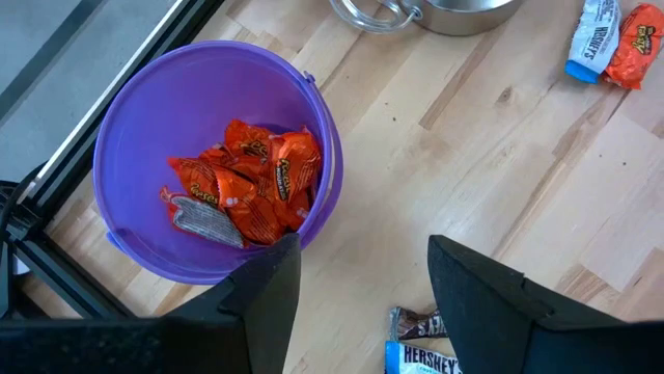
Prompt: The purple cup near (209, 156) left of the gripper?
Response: yes

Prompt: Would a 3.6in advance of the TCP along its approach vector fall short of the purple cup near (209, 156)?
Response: yes

